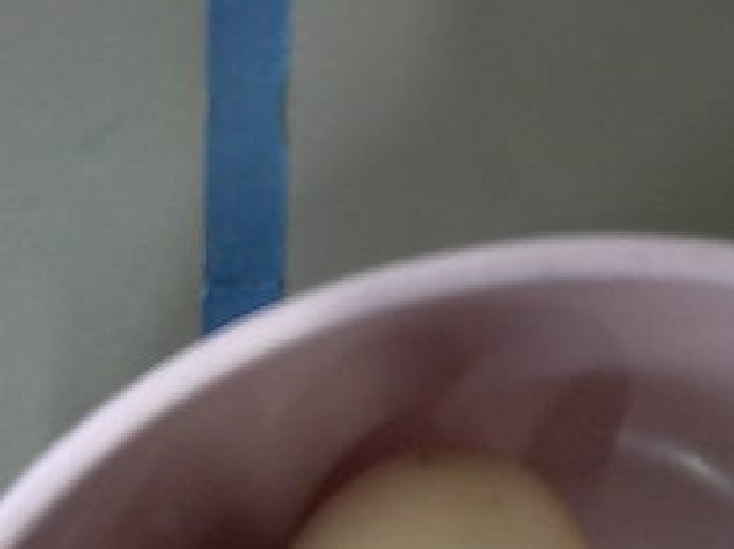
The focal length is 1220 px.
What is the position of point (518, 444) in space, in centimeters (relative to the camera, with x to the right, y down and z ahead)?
(1.8, 2.0, 14.6)

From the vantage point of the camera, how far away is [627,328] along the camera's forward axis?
116mm

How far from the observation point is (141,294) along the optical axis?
0.152m

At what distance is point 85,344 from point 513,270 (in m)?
0.073

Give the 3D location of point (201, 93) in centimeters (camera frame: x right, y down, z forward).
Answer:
(-2.0, -2.2, 14.8)

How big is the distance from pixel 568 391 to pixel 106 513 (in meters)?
0.053

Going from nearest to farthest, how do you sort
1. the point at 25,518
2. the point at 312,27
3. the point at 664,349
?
the point at 25,518 < the point at 664,349 < the point at 312,27

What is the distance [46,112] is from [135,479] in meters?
0.055

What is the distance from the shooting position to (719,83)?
5.83 inches

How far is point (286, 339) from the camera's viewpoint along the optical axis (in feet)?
0.319

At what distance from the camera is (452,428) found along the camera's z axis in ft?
0.465

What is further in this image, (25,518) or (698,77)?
(698,77)

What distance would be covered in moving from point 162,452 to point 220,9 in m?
0.060

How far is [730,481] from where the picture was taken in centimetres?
14.6

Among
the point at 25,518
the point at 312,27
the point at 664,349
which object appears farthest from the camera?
the point at 312,27

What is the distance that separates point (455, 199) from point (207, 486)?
1.82 inches

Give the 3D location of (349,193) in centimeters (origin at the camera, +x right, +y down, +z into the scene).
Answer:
(-0.2, -1.0, 15.0)

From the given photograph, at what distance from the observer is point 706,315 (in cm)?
10.7

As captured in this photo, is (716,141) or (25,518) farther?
(716,141)

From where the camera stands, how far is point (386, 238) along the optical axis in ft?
0.495

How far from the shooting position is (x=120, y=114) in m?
0.149

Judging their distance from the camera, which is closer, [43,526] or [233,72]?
[43,526]
